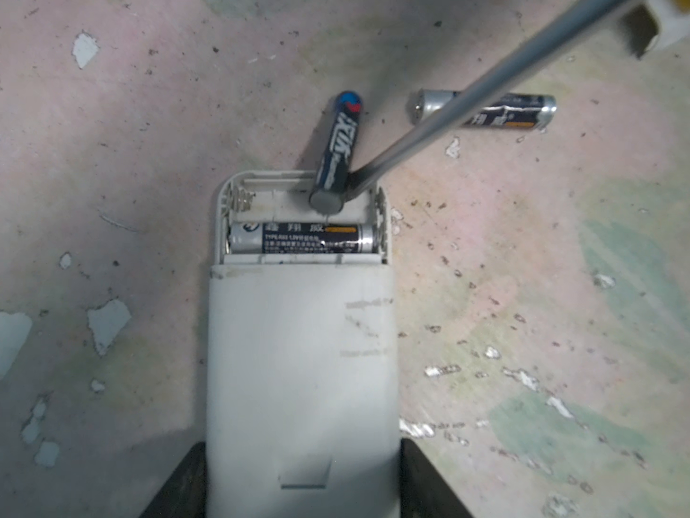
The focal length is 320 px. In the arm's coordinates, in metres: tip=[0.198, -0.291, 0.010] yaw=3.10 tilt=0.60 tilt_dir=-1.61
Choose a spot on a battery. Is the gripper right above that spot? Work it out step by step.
Battery: at (252, 237)
Spot straight below the gripper: (298, 455)
Offset right in the image ≈ -0.014 m
Offset up in the image ≈ 0.059 m
Image right, in the arm's axes = (cos(yaw), sin(yaw)) = (cos(3.10), sin(3.10)) = (-0.999, 0.042)
Image up, in the arm's axes = (-sin(yaw), cos(yaw)) = (-0.042, -0.999)
Move = offset right × image right + offset up × image up = -0.014 × (-0.999, 0.042) + 0.059 × (-0.042, -0.999) = (0.012, -0.060) m
New position = tip + move = (0.198, -0.291) + (0.012, -0.060) = (0.210, -0.351) m
Distance to move = √(0.012² + (-0.060)²) = 0.061 m
Lined up (within 0.02 m)? 0.061 ≥ 0.02, so no
